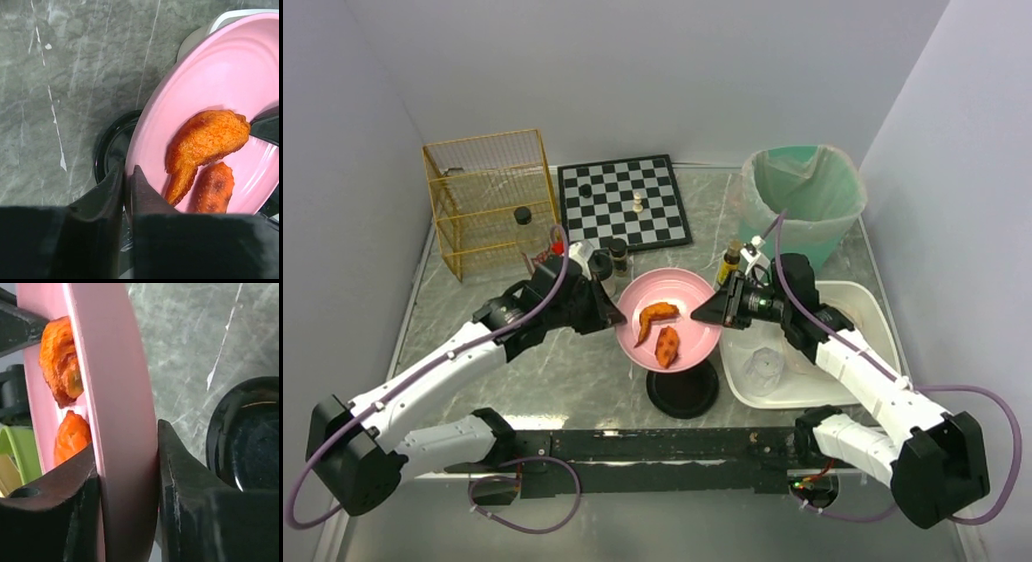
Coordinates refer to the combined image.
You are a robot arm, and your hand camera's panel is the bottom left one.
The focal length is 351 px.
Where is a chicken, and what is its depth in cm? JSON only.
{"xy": [59, 361], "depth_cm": 16.3}
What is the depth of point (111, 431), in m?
0.092
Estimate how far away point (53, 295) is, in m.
0.220
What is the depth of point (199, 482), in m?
0.082
